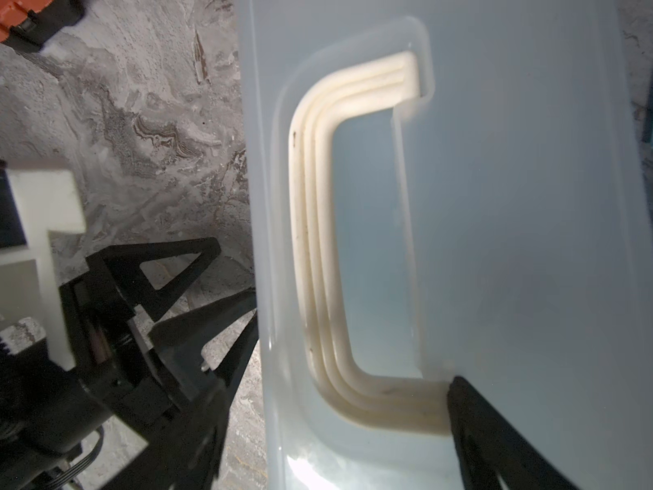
The white handle located at (318, 254) lies at roughly 10.3 centimeters from the camera.
Of the point at (151, 58) and the point at (284, 34), the more distant from the viewpoint is the point at (151, 58).
The picture puts the point at (631, 84) at a depth of 18.3 centimeters.
The distance separating the white handle located at (318, 254) and the point at (284, 34) is roughly 8.6 centimeters.
The segment joining the point at (134, 177) and the point at (276, 359) has a length of 25.9 centimeters.
From the lens, the point at (134, 177) is about 28.6 centimeters away.
The depth of the point at (303, 96) is 10.7 centimeters.
